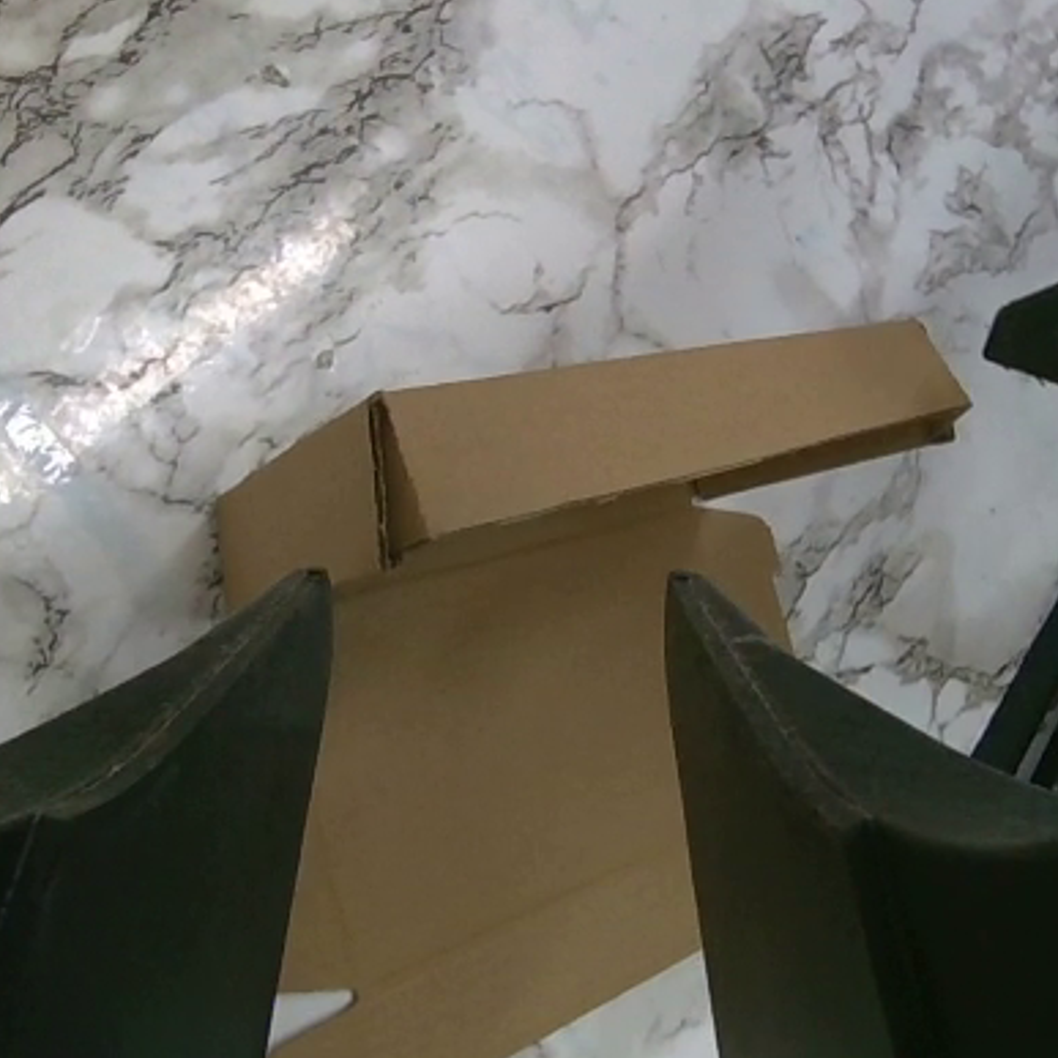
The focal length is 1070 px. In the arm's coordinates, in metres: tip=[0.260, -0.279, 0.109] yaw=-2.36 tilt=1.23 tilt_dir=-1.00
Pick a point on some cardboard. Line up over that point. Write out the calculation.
Cardboard: at (493, 884)
Going straight down, the gripper lands at: (288, 661)
Gap right in the picture ≈ 0.050 m
Gap up in the picture ≈ -0.047 m
Picture right, in the arm's axes = (cos(yaw), sin(yaw)) = (cos(-2.36), sin(-2.36)) = (-0.710, -0.704)
Picture up, in the arm's axes = (-sin(yaw), cos(yaw)) = (0.704, -0.710)
Move = gap right * picture right + gap up * picture up = 0.050 * (-0.710, -0.704) + (-0.047) * (0.704, -0.710) = (-0.069, -0.002) m
New position = tip + move = (0.260, -0.279) + (-0.069, -0.002) = (0.191, -0.281) m
Distance to move = sqrt((-0.069)^2 + (-0.002)^2) = 0.069 m
Lined up to begin with (within 0.02 m)? 0.069 >= 0.02, so no
